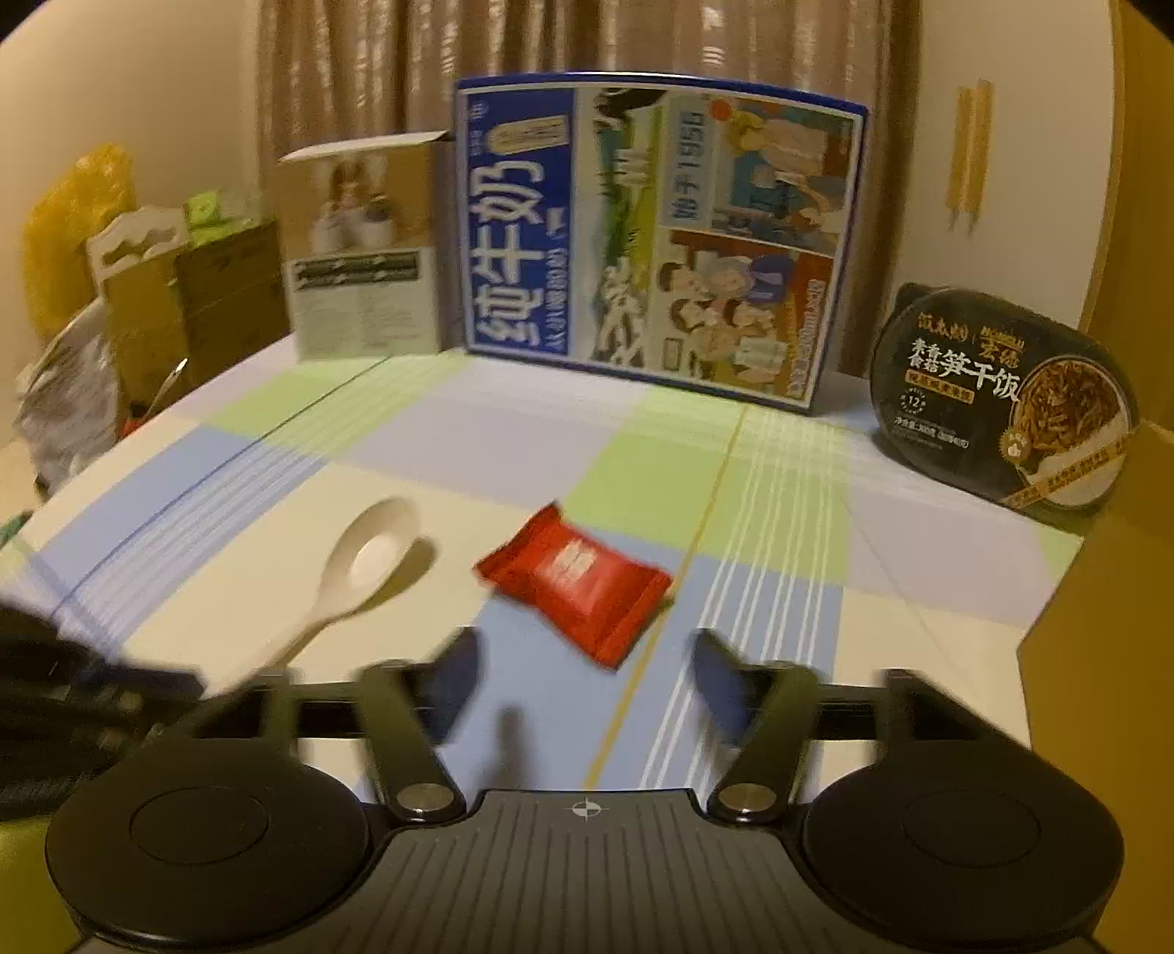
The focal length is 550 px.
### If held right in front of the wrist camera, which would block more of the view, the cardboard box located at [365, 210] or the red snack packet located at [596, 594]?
The cardboard box.

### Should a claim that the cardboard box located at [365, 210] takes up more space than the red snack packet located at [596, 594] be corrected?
No.

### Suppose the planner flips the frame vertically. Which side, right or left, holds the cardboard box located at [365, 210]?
Left.

